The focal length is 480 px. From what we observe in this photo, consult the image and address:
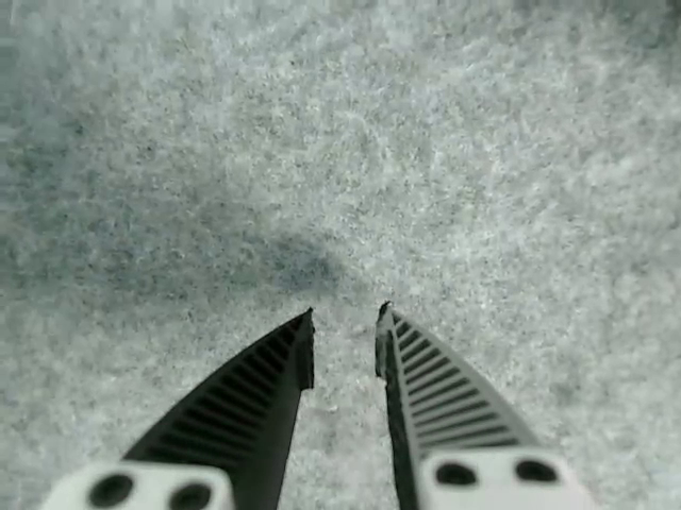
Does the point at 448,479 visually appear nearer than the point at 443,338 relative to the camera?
Yes

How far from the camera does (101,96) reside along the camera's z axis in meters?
0.13

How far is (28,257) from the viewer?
0.482ft

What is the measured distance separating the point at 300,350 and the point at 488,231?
0.206 ft

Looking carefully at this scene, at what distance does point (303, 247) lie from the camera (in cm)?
14.0

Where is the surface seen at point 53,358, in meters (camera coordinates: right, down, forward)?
(-0.092, 0.033, 0.155)

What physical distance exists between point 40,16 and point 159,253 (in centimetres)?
7.1

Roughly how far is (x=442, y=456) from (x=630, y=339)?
0.10m

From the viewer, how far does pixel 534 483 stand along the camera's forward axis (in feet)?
0.23

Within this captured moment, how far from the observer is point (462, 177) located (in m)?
0.13

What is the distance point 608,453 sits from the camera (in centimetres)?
15.0

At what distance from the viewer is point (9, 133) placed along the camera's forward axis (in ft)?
0.45

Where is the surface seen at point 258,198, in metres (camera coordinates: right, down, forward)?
(-0.023, -0.017, 0.138)

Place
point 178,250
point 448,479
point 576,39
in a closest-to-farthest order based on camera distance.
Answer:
point 448,479
point 576,39
point 178,250

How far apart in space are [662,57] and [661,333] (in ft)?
0.25

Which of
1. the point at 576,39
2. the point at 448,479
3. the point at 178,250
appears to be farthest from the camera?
the point at 178,250

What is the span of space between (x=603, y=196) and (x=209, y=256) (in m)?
0.11

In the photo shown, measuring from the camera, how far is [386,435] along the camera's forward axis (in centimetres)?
15.3

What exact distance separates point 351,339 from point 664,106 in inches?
4.16

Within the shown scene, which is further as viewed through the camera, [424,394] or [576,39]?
[576,39]

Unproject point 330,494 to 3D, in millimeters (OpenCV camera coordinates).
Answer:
(-3, 79, 160)

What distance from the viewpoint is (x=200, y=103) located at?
133mm

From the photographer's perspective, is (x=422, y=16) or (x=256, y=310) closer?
(x=422, y=16)
